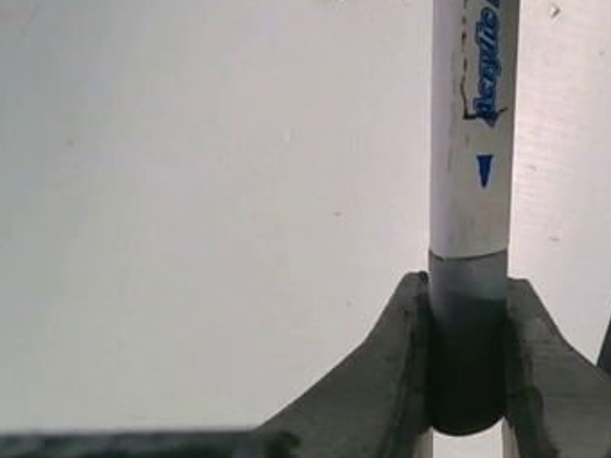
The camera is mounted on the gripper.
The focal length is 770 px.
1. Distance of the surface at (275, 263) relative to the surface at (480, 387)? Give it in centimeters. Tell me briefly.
Estimated: 19.2 cm.
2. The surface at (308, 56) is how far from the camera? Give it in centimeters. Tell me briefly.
28.6 cm or so.
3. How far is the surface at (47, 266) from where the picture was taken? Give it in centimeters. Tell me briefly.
29.3 cm from the camera.
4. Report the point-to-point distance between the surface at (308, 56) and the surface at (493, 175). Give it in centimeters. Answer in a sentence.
It comes to 18.7 cm.
